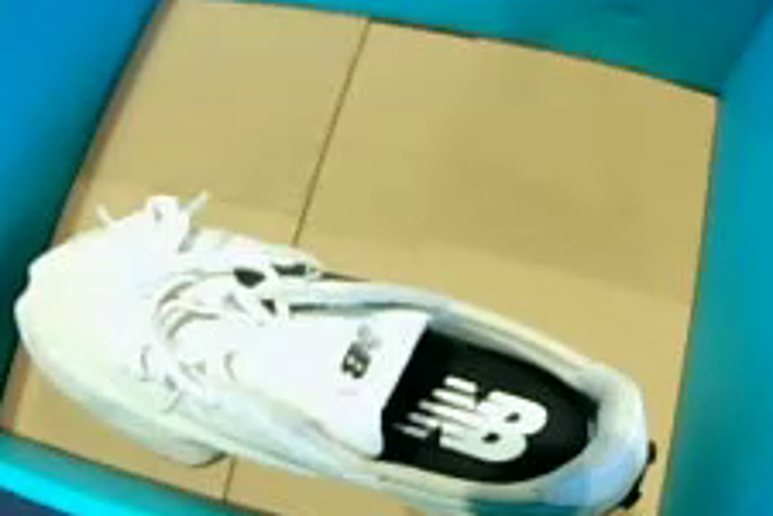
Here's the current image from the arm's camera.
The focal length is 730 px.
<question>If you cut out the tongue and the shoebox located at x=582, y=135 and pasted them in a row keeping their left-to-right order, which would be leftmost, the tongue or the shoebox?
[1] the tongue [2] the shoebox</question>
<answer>[1] the tongue</answer>
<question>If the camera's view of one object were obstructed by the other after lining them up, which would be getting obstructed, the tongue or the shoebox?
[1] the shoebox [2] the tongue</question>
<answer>[1] the shoebox</answer>
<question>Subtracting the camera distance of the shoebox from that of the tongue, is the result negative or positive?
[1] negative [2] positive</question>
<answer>[1] negative</answer>
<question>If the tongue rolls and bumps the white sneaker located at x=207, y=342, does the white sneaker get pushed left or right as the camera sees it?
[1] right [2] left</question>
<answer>[2] left</answer>
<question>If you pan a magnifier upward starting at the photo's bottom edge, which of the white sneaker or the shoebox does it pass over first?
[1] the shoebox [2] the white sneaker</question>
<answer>[2] the white sneaker</answer>
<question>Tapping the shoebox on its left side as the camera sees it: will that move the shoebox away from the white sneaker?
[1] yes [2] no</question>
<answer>[1] yes</answer>
